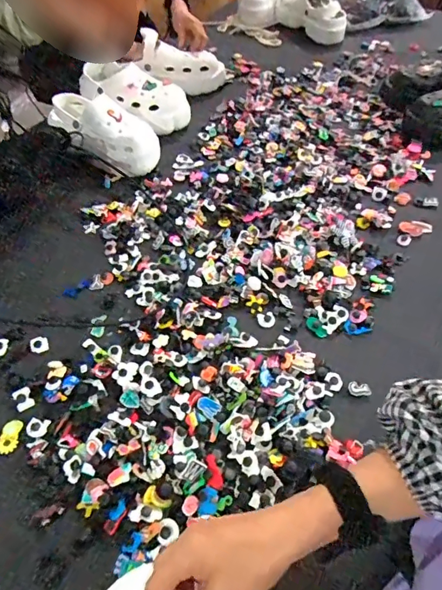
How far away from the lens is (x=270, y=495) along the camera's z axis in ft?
1.56

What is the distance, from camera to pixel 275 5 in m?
1.17

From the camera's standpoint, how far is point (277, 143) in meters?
0.89

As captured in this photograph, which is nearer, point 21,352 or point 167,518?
point 167,518

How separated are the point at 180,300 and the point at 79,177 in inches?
12.87

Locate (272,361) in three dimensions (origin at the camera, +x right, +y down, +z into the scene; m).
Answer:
(0.070, 0.089, 0.577)

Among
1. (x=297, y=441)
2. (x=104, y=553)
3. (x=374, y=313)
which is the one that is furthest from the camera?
(x=374, y=313)

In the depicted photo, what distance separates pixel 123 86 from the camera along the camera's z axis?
0.89 m

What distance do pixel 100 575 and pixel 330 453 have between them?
0.900 feet

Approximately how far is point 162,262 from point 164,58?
542 millimetres

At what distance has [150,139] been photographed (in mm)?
819

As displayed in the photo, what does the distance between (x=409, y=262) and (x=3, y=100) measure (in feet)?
2.73

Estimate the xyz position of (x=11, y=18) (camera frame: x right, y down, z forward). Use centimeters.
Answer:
(-96.3, -126.7, 195.5)

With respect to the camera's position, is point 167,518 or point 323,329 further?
point 323,329

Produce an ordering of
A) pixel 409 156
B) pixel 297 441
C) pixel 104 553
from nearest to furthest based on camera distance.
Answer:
1. pixel 104 553
2. pixel 297 441
3. pixel 409 156

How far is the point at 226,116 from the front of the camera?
37.04 inches

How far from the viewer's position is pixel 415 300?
64.2cm

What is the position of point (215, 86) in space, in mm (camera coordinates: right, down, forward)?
(-14, -491, 1003)

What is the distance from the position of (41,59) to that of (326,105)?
1.81 metres

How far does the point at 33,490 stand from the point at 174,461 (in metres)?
0.16

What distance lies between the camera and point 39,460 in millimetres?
505

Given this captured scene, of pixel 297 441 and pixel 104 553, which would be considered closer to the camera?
pixel 104 553

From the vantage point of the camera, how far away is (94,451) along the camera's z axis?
0.50 meters
